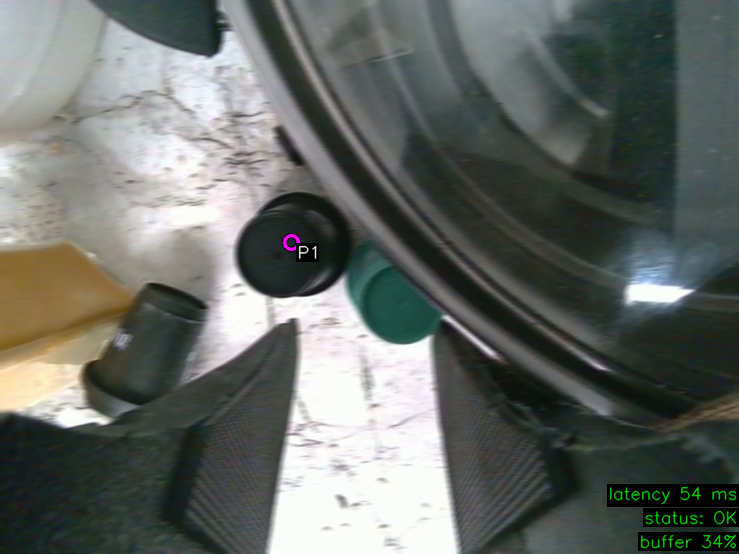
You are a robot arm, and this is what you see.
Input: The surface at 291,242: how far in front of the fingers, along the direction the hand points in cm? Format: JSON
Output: {"value_cm": 1.0}
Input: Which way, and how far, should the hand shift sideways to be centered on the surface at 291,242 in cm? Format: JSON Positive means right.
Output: {"right_cm": -1.7}
